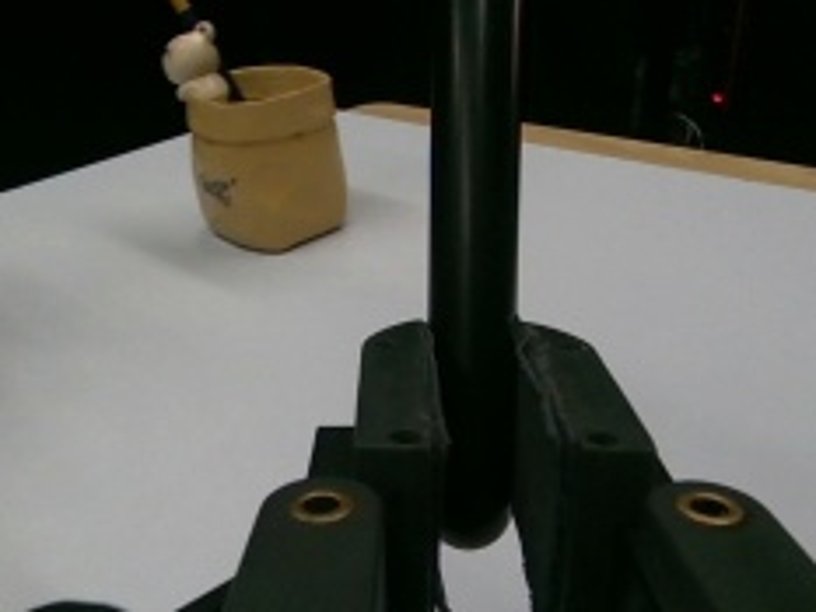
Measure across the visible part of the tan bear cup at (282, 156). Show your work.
Real span: about 7.4 cm
Edge pixels: (193, 169), (338, 148)
Span in pixels = sqrt((338 - 193)^2 + (169 - 148)^2) = 147 px
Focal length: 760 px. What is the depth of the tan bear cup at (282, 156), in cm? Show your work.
Distance = focal length * real span / span in pixels = 760 * 7.4 / 147 = 38.3 cm
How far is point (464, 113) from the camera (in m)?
0.086
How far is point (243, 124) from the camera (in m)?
0.354
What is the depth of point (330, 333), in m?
0.311
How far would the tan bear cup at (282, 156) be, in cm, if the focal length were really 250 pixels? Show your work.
Distance = focal length * real span / span in pixels = 250 * 7.4 / 147 = 12.6 cm
